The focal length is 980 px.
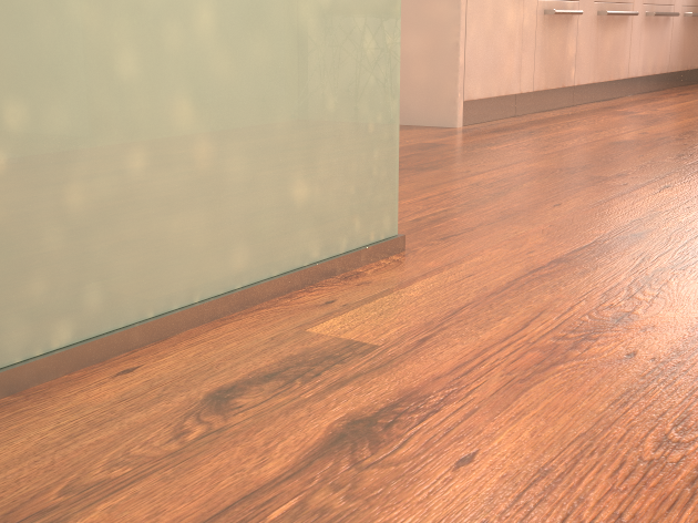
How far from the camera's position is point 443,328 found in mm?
1187

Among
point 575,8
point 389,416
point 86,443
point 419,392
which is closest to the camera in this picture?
point 86,443

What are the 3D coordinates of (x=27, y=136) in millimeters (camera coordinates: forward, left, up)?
(954, 317, 123)

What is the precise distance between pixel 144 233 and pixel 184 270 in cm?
9

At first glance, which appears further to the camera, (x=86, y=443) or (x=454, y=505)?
(x=86, y=443)

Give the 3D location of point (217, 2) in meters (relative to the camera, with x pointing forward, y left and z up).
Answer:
(1.17, 0.16, 0.31)

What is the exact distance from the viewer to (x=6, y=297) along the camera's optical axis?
0.95 m

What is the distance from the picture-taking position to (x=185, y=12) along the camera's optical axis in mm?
1122

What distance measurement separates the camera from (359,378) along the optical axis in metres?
1.01

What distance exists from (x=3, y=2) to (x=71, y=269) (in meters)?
0.27

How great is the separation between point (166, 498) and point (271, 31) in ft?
2.30

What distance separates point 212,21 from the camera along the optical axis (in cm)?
116

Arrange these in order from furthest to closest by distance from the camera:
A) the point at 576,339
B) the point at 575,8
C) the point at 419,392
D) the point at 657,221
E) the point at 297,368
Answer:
the point at 575,8, the point at 657,221, the point at 576,339, the point at 297,368, the point at 419,392

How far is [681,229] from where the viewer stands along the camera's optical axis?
177 cm

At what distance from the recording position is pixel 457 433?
875mm

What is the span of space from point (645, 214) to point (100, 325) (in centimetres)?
121

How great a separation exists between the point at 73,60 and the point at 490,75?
9.65ft

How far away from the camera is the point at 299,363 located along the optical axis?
1058mm

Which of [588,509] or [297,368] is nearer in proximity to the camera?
[588,509]

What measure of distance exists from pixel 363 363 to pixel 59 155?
1.27ft

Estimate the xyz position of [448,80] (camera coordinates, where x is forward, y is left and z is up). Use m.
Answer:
(3.59, -0.36, 0.65)

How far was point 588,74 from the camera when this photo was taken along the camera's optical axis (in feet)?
15.3

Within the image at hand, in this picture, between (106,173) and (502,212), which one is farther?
(502,212)
